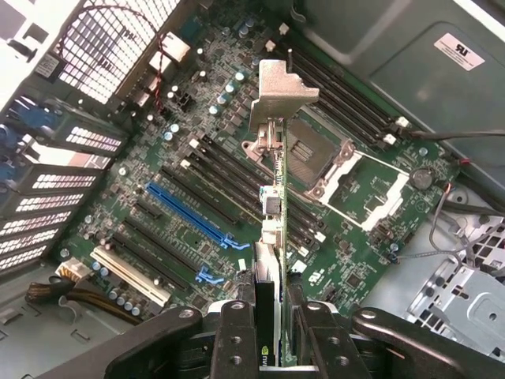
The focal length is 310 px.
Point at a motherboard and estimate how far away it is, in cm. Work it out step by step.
Location: (170, 223)
Edges: (132, 117), (376, 281)
Size in the image = √((376 − 132)² + (281 − 117)²) = 294 px
True size ≈ 29.4 cm
Distance = focal length × true size / size in the image = 310 × 29.4 / 294 = 31.0 cm
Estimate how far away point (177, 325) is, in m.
0.096
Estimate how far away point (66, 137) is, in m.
0.210
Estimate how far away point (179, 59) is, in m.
0.274
